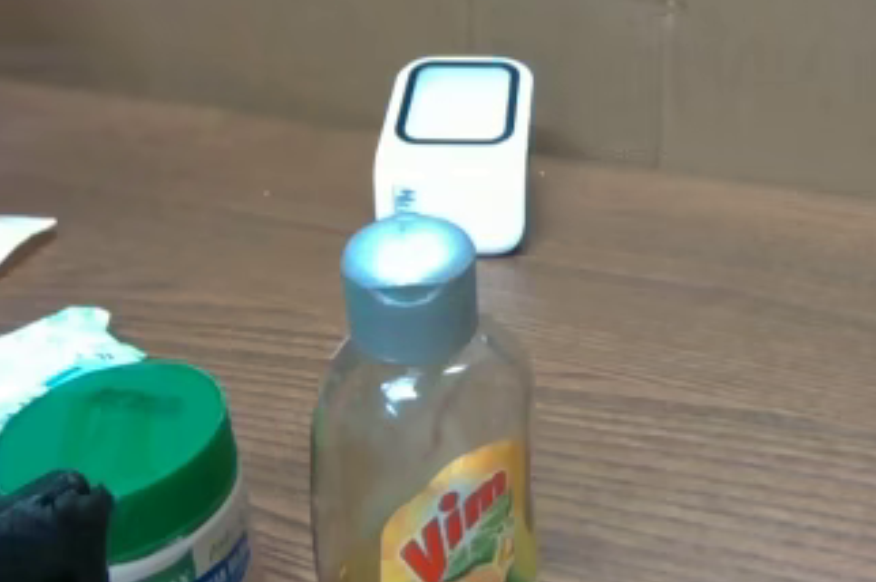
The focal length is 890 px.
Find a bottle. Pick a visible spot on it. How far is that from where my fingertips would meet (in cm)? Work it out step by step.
Where the fingertips would meet: at (570, 521), depth ≈ 9.5 cm
Bottle: at (425, 523), depth ≈ 21.1 cm
Ahead = object depth - fingertip depth = 21.1 - 9.5 = 11.6 cm
Right of the fingertips ≈ -3.5 cm
Down from the fingertips ≈ 4.3 cm
Straight-line distance = sqrt(ahead^2 + right^2 + down^2) = sqrt(11.6^2 + (-3.5)^2 + 4.3^2) = 12.9 cm
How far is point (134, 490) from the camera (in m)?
0.240
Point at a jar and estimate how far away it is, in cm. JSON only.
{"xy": [129, 428], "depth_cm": 26.2}
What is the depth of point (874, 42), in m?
0.570
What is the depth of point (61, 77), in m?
0.845
